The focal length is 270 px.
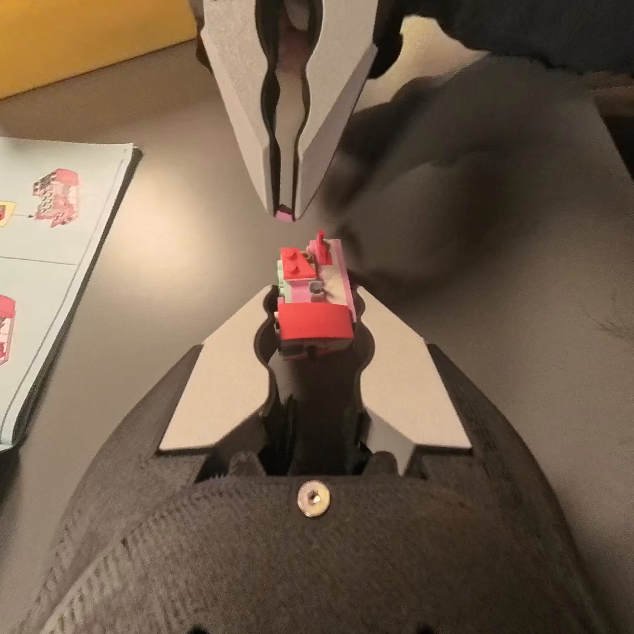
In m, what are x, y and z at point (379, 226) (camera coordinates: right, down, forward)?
(0.039, -0.057, 0.168)

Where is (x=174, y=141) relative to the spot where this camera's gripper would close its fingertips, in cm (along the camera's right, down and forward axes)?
(-10.4, -11.2, 4.1)

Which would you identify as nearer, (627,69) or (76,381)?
(76,381)

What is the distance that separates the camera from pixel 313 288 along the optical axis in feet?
0.407

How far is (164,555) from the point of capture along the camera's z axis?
0.043 meters

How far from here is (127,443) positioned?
0.063 m

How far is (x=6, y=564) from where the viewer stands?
12.2 cm

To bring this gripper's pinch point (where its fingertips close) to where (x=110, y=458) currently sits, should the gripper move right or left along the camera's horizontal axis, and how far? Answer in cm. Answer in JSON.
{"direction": "left", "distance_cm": 4.7}

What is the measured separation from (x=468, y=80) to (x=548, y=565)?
0.281 m

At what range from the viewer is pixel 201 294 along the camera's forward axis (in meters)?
0.158

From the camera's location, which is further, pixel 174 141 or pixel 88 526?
pixel 174 141

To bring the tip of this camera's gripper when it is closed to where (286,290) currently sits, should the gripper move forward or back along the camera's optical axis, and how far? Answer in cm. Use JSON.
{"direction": "back", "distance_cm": 2.7}

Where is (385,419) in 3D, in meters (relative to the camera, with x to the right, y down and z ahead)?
(0.018, 0.026, 0.068)

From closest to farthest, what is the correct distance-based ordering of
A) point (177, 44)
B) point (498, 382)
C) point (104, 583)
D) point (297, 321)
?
point (104, 583), point (297, 321), point (498, 382), point (177, 44)

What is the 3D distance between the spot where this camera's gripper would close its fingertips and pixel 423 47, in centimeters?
22.7

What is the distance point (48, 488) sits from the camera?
13.0cm

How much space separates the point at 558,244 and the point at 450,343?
0.094 m

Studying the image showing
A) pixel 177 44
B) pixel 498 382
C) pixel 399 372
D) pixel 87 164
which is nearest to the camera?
pixel 399 372

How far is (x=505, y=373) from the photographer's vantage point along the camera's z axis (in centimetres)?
13.9

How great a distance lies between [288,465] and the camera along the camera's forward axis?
0.130 metres

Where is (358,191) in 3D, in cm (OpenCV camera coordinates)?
(2.8, -8.3, 17.6)

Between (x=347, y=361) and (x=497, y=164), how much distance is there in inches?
6.58

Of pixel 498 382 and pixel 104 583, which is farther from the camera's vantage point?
pixel 498 382

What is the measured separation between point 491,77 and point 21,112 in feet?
1.188

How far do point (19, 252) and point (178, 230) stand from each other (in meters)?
0.101

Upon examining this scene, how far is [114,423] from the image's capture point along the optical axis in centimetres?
13.8

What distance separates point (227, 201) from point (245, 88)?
87 mm
